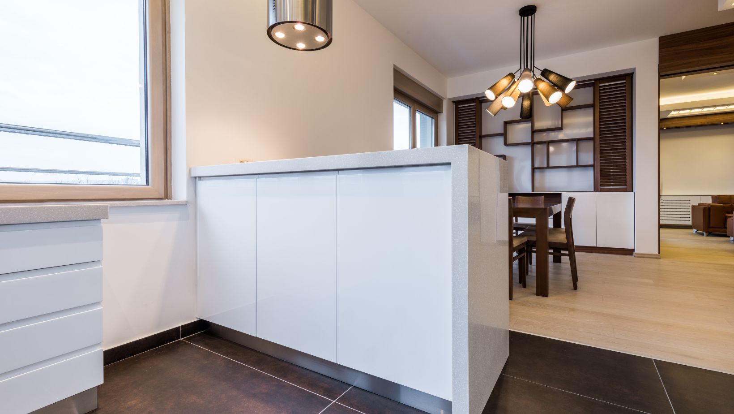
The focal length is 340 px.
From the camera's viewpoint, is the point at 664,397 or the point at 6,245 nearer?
the point at 6,245

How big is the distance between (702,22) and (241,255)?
5284 millimetres

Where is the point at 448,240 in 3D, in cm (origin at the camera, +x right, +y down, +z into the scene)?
(26, 11, 110)

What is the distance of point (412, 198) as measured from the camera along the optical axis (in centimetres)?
117

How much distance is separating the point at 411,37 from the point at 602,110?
9.28 feet

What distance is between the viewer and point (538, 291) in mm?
2652

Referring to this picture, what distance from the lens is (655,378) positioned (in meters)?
1.41

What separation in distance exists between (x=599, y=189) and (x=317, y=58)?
4.10 metres

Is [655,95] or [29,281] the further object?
[655,95]

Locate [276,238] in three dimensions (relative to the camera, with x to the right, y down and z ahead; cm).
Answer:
(-42, 14, 159)

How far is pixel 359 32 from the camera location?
341cm

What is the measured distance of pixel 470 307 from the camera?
106 centimetres

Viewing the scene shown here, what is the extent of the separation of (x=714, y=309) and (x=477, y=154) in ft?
7.81

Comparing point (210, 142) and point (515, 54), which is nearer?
point (210, 142)

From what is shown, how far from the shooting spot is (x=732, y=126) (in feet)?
25.9

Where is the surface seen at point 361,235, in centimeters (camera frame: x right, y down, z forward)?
(-2, 11, 130)

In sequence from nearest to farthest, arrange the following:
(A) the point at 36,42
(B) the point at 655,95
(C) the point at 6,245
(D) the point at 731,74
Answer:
(C) the point at 6,245, (A) the point at 36,42, (B) the point at 655,95, (D) the point at 731,74

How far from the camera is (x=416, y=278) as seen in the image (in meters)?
1.17

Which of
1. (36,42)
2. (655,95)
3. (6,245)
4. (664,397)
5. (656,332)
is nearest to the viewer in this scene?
(6,245)

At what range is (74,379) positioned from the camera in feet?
3.71

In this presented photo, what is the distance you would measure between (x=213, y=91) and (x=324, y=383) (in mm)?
1713

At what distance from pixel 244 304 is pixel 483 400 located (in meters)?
1.17

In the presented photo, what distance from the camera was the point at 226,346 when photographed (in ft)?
5.81
